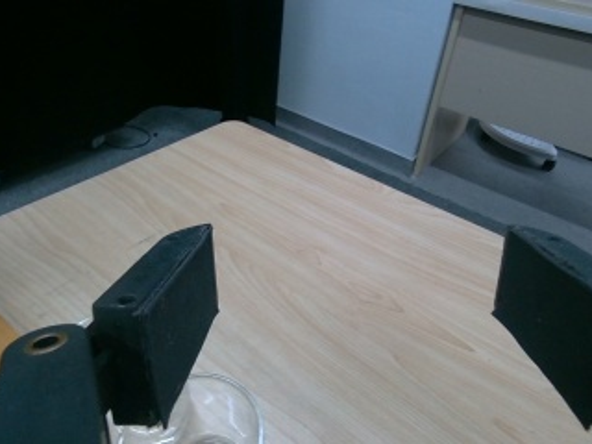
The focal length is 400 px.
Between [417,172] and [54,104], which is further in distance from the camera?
[417,172]

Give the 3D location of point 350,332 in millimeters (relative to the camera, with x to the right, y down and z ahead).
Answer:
(51, 101, 367)

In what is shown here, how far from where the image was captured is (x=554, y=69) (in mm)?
1208

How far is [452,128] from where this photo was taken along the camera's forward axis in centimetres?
181.0

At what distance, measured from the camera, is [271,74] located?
1592 millimetres

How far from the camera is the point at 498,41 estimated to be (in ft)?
4.167

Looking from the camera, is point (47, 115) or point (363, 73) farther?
point (363, 73)

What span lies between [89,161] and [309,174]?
1.409 m

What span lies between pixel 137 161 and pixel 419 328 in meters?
0.430

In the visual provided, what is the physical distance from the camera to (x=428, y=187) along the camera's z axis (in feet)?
5.357

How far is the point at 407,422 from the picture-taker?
0.304m

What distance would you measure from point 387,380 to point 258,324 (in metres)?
0.123

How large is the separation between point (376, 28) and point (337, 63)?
0.235 meters

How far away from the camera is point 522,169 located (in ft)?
5.858

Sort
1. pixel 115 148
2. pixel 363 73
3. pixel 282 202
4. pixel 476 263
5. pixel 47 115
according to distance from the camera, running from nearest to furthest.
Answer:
pixel 476 263 → pixel 282 202 → pixel 47 115 → pixel 363 73 → pixel 115 148

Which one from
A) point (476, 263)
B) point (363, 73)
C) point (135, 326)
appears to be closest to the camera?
point (135, 326)

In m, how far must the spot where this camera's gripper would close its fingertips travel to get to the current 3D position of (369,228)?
0.380

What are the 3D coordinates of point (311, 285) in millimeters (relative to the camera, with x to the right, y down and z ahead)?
(17, 65, 408)

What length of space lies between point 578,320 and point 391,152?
172.1cm

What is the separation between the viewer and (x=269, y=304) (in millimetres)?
388

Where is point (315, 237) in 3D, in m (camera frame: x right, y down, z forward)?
(0.023, 0.018, 0.466)

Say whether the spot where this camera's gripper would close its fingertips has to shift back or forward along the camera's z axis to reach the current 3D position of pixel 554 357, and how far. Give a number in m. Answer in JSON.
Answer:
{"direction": "back", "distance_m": 0.038}

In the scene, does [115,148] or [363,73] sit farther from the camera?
[115,148]

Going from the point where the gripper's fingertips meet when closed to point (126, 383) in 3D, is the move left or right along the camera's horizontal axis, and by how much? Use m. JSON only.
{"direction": "left", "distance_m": 0.044}

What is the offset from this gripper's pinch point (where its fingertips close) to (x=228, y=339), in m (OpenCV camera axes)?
(-0.075, 0.097, 0.245)

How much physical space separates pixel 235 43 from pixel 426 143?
836 mm

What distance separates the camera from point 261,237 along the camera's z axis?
1.514 feet
